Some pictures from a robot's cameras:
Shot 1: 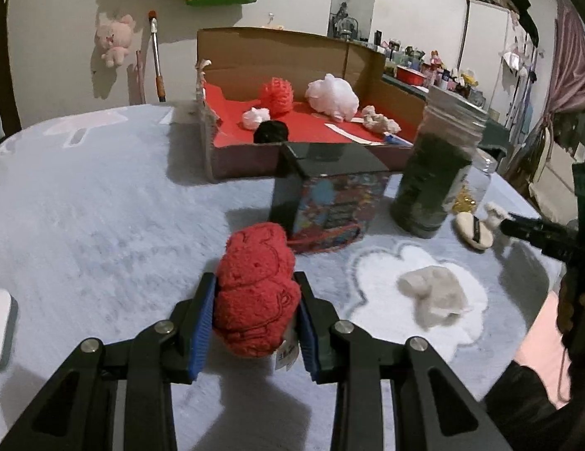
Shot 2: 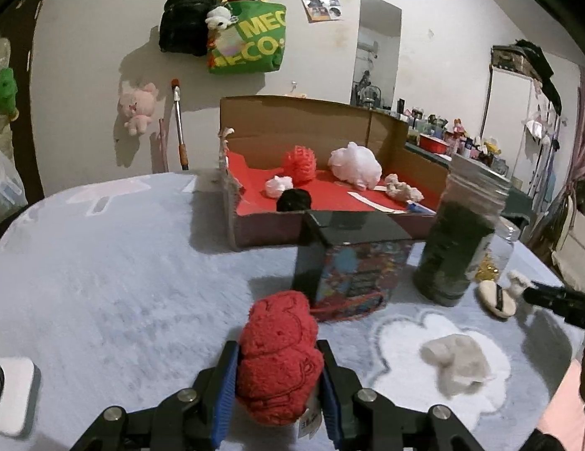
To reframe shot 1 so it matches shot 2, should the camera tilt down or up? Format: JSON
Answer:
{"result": "up"}
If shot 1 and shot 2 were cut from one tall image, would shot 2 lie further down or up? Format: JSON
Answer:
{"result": "up"}
